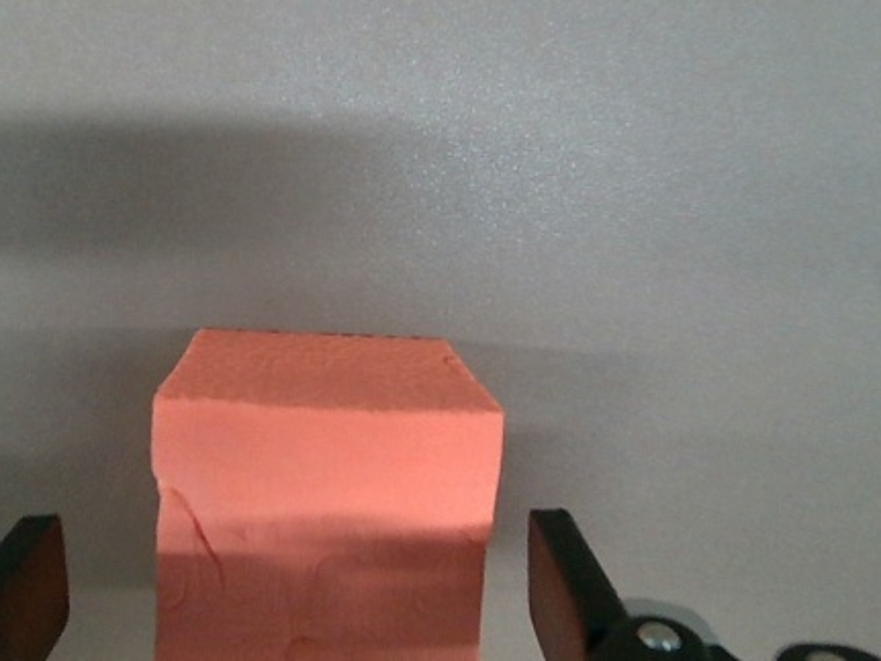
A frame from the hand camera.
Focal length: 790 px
Tell me how far into the scene the block near column 323, row 551 sits, measured from the camera.
About 13.7 cm.
What lateral offset separates the block near column 323, row 551 from the gripper's fingertips?
Looks like 0.6 cm to the right.
